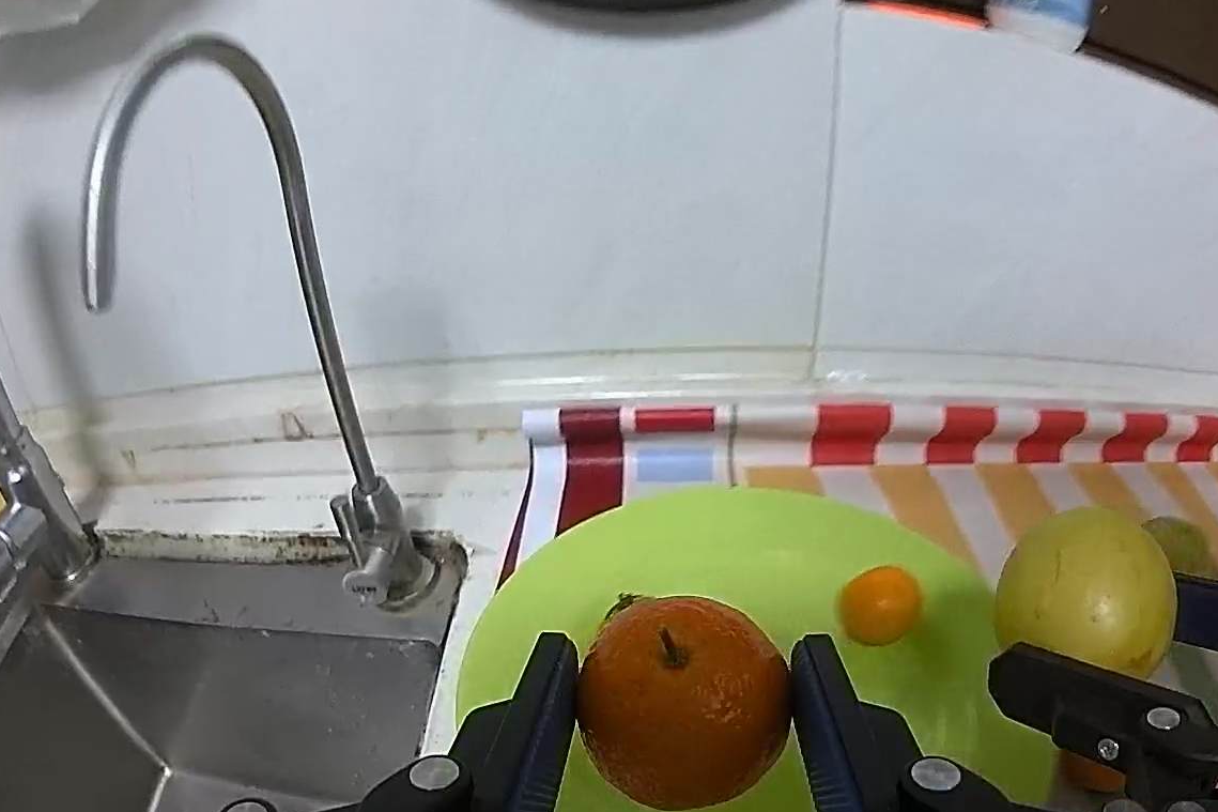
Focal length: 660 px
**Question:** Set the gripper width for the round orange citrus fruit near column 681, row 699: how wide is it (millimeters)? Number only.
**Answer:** 36

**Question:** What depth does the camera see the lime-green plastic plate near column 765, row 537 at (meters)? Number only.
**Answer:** 0.294

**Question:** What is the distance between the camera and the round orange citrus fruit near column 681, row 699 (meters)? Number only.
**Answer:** 0.101

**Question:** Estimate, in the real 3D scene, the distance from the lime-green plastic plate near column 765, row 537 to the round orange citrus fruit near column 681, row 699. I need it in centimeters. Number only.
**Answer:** 19.7

